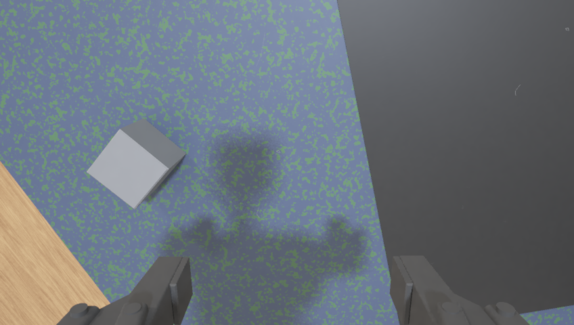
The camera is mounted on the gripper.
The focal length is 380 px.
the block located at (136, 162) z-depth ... 8.3 inches
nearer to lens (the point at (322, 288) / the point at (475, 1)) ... the point at (475, 1)
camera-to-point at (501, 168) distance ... 9.3 inches
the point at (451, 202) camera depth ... 9.6 inches
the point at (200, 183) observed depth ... 9.8 inches
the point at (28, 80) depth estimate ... 9.2 inches
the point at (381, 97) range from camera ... 8.9 inches
